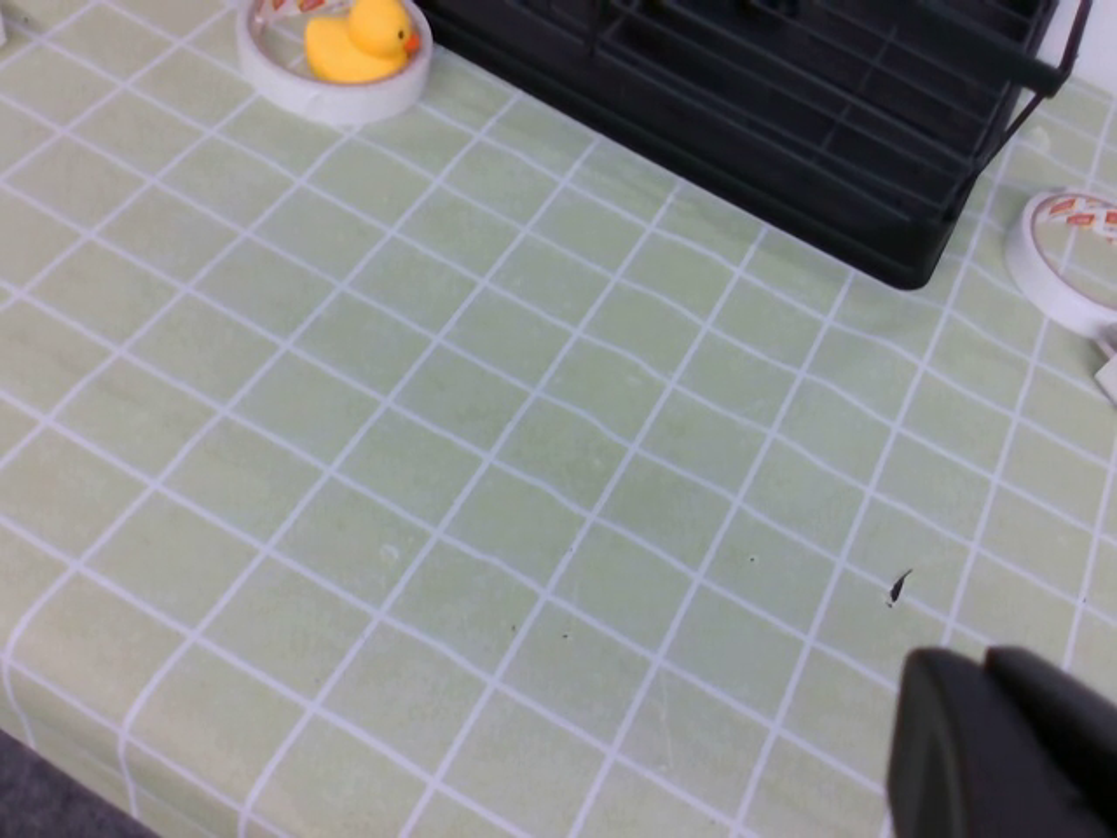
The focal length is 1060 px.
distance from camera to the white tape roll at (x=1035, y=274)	52.5 centimetres.
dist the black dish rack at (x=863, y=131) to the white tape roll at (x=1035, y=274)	11.0 centimetres.
